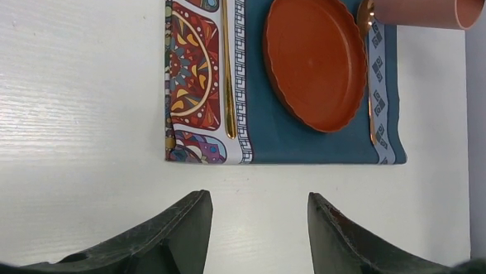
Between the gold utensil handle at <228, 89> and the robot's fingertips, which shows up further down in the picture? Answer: The robot's fingertips
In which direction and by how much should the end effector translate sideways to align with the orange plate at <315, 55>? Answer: Right 2.3 inches
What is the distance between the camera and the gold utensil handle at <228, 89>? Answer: 12.3 inches
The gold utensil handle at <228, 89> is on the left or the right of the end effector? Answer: Left
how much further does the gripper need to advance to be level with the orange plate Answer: 10.7 inches
